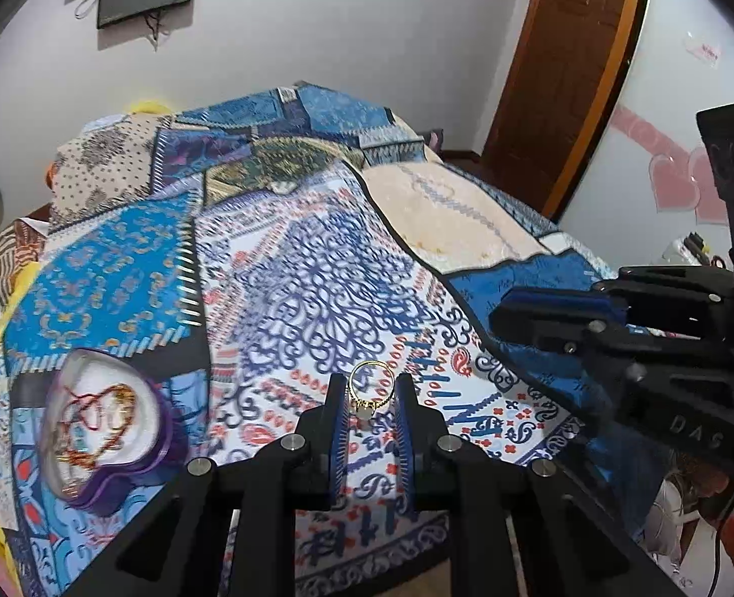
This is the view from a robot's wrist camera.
dist the patchwork bedspread at (322, 265) to the point at (630, 226) (centimetres)?
Answer:
Around 115.3 centimetres
Which object has the greater depth, the point at (633, 351) or the wooden door at (563, 72)?
Answer:
The wooden door at (563, 72)
Which one is more distant from the lens: the point at (487, 369) or the patchwork bedspread at (322, 265)?
Answer:
The patchwork bedspread at (322, 265)
Based on this photo, what's the distance between the wooden door at (563, 72) and the point at (235, 412) (centimetres)?
Answer:
Around 208.7 centimetres
am i right that the point at (408, 554) is further from camera than the point at (146, 461)
True or false?
Answer:
False
Am I right that the point at (630, 226) is closer to the camera than the point at (235, 200), or not? True or false?
Answer:
False
